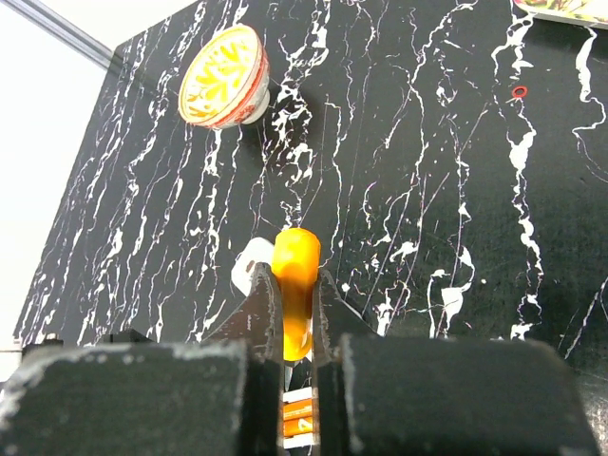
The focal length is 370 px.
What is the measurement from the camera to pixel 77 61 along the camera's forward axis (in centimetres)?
71.7

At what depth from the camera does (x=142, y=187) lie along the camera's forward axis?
20.16 inches

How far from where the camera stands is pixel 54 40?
2.248 ft

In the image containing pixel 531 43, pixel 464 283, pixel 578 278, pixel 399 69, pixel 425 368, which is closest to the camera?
pixel 425 368

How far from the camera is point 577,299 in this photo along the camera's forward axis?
206mm

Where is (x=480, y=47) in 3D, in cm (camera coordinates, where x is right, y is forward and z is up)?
(13.5, 28.8, 14.4)

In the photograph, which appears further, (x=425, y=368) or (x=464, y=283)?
(x=464, y=283)

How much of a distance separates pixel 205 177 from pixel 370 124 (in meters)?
0.209

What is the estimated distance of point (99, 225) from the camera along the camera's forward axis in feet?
1.797

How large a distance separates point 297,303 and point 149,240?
0.388 meters

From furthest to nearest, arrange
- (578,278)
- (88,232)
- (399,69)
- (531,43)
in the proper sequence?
(88,232) > (399,69) > (531,43) > (578,278)

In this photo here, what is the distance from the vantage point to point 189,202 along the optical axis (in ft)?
1.440

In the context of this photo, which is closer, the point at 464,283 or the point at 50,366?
the point at 50,366

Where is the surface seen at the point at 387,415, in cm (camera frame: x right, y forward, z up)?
(0.7, 3.2, -1.6)

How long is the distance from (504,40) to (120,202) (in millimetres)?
502

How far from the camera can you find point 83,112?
0.720m

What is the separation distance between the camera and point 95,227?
555 mm

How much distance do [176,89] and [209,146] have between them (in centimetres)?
16.0

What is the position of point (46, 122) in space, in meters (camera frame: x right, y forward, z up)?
(-0.477, 0.670, 0.200)

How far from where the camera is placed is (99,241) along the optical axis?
53.3 cm

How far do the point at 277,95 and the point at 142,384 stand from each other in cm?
40.9

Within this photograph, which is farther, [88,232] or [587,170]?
[88,232]

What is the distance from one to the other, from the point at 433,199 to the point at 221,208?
0.227 meters
